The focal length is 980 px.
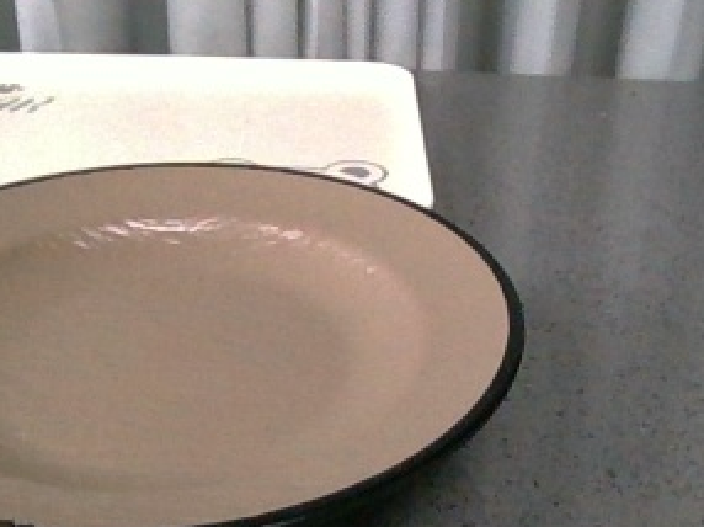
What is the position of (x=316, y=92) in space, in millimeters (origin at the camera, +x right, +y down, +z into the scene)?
(-25, -115, 676)

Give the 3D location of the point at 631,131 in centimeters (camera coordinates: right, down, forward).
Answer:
(17.6, -8.2, 62.8)

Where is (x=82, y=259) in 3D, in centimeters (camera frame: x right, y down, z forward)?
(-10.3, -0.1, 37.5)

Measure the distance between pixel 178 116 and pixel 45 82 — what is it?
12.6cm

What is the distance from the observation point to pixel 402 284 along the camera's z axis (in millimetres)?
346

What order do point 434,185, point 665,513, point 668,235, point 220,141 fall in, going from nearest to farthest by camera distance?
point 665,513
point 668,235
point 434,185
point 220,141

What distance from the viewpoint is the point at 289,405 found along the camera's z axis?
0.312 m

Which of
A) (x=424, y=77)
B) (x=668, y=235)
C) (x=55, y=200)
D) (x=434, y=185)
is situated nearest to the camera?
(x=55, y=200)

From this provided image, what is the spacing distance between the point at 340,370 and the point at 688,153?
356mm

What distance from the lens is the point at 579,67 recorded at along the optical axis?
2.484 ft

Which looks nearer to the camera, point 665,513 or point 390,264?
point 665,513

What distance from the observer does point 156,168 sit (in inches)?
15.91

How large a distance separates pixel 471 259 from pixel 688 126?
356 millimetres

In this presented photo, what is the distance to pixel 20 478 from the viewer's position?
0.268 m

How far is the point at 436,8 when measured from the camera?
721 mm

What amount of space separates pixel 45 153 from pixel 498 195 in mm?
257

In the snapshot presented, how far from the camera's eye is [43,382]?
320 millimetres

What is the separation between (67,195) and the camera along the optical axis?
388 mm

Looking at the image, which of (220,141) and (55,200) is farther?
(220,141)

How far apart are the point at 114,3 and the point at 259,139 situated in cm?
22.6

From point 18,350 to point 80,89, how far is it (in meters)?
0.381

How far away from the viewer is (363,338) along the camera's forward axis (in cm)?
33.6

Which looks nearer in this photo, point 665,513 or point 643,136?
point 665,513
